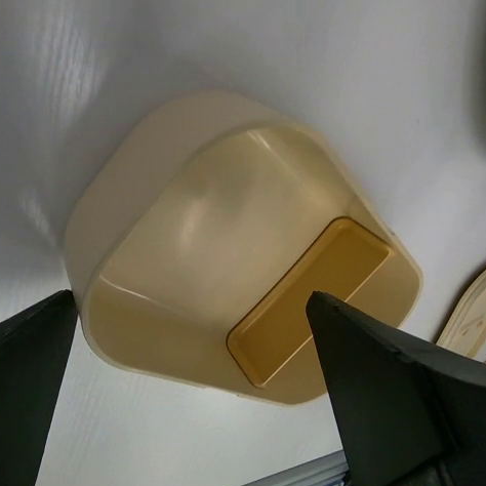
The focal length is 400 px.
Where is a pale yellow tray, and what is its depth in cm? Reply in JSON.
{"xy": [219, 190], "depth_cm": 16.8}
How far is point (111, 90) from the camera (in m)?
0.13
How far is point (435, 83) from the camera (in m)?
0.19
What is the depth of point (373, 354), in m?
0.10
